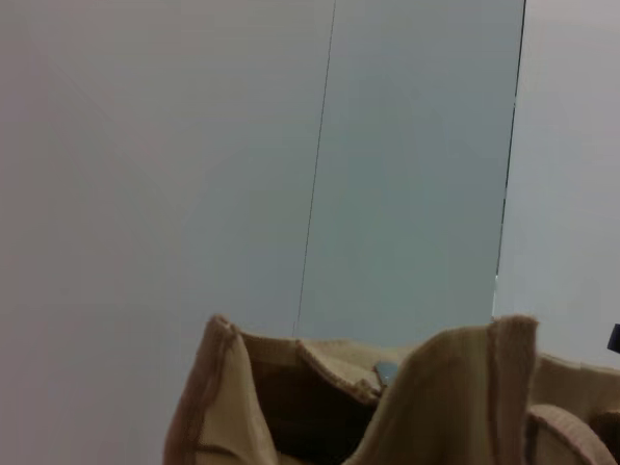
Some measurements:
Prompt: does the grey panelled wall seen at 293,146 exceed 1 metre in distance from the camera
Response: no

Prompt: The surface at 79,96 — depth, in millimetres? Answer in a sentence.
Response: Looking through the camera, the surface at 79,96 is about 474 millimetres away.

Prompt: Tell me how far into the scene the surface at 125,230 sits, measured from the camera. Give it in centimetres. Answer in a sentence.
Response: The distance between the lens and the surface at 125,230 is 51 centimetres.

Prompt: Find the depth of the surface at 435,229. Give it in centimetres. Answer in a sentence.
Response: The surface at 435,229 has a depth from the camera of 81 centimetres.

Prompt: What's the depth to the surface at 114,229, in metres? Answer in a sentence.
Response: Looking through the camera, the surface at 114,229 is about 0.50 metres away.

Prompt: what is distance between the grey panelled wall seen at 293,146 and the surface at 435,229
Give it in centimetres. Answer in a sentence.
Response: The vector from the grey panelled wall seen at 293,146 to the surface at 435,229 has a length of 27 centimetres.

